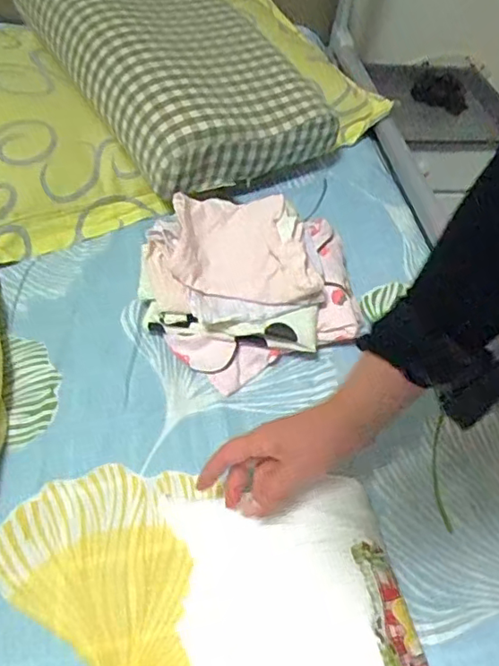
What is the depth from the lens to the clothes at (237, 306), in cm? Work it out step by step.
Opposite edges: (137, 294), (354, 295)
Physical size parallel to the image plane ≈ 25.0 cm
Apparent size = sqrt((354 - 137)^2 + (295 - 294)^2) = 217 px
Focal length ≈ 560 px
Depth = focal length * physical size / apparent size = 560 * 25.0 / 217 = 64.5 cm
